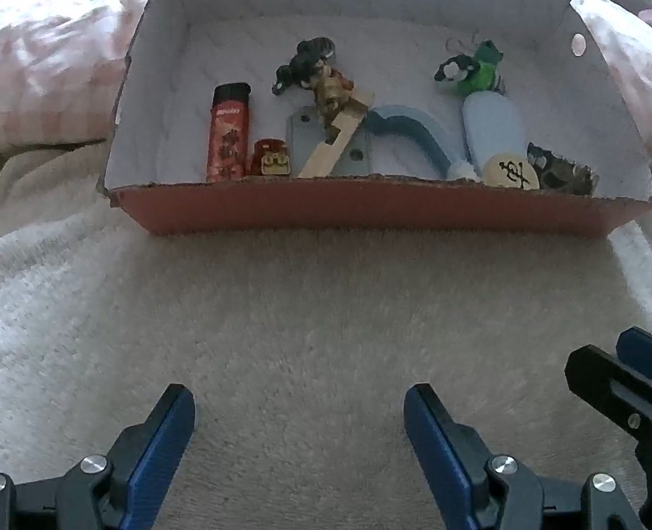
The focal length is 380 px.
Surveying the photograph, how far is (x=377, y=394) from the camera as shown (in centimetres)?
12.9

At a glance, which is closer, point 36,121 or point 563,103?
point 36,121

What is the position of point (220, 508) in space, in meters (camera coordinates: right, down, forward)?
(-0.033, 0.079, 0.099)

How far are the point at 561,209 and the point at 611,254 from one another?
0.075 meters

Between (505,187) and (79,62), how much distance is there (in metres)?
0.268

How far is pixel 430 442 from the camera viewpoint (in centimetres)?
9.2

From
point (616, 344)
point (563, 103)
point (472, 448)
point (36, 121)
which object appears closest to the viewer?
point (472, 448)

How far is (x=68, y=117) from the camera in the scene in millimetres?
194

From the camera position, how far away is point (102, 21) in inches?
7.93

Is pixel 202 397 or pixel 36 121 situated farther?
pixel 36 121

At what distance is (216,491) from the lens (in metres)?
0.103

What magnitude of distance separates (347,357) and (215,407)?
0.053 m

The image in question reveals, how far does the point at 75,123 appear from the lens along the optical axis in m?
0.198

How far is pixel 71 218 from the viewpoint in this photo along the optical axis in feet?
0.575

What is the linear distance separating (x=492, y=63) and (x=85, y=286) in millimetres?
265

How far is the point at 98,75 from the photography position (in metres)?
0.189

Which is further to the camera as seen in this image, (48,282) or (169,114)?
(169,114)

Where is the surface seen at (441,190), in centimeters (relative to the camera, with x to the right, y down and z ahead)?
(4.5, -2.9, 13.9)

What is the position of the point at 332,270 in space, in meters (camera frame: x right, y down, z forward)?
(0.003, 0.002, 0.162)

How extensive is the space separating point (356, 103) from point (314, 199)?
0.069 meters

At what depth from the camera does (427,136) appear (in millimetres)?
180

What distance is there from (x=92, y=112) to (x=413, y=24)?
23.0cm

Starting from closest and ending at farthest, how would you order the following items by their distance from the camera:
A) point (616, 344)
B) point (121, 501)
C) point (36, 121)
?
1. point (121, 501)
2. point (616, 344)
3. point (36, 121)
